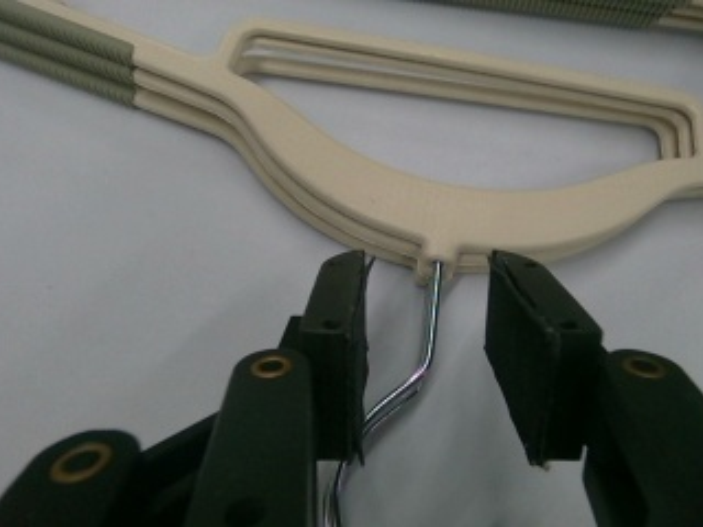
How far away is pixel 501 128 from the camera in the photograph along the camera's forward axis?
156 mm

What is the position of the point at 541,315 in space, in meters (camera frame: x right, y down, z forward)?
(0.031, 0.008, 0.075)

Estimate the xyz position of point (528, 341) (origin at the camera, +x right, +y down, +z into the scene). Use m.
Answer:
(0.030, 0.013, 0.078)

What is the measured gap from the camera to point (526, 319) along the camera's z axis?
7.8cm

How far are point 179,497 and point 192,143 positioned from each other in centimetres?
11.5

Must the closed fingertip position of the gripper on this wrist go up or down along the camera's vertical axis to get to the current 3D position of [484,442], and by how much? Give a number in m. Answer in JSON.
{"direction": "down", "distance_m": 0.036}

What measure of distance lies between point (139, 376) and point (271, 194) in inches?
2.40

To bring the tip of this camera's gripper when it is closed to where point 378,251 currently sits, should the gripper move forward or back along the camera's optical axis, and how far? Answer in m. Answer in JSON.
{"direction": "forward", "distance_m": 0.020}

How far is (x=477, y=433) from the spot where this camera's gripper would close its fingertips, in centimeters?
3.7

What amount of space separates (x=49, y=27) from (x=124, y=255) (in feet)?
0.272

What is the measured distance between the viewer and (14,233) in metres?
0.138

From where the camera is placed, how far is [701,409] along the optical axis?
5.8 centimetres

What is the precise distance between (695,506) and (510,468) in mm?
69

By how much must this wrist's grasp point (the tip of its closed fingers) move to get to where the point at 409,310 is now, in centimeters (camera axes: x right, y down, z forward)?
(0.0, 0.5, 1.4)

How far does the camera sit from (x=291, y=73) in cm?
16.4

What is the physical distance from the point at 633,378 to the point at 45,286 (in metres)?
0.139

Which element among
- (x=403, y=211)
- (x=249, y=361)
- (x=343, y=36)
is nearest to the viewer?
(x=249, y=361)

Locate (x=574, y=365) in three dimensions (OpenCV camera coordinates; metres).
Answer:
(0.034, 0.015, 0.070)

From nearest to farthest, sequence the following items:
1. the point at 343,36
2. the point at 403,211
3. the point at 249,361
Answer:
the point at 249,361 → the point at 403,211 → the point at 343,36

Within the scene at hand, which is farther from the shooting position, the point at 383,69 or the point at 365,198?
the point at 383,69

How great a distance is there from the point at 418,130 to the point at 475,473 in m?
0.103

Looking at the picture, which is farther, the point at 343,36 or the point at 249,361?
the point at 343,36

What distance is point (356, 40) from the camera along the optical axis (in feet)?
0.516

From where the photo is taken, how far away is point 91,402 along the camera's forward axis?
0.118 meters

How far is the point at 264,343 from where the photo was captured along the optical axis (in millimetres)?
124

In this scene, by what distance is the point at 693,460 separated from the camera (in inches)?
1.99
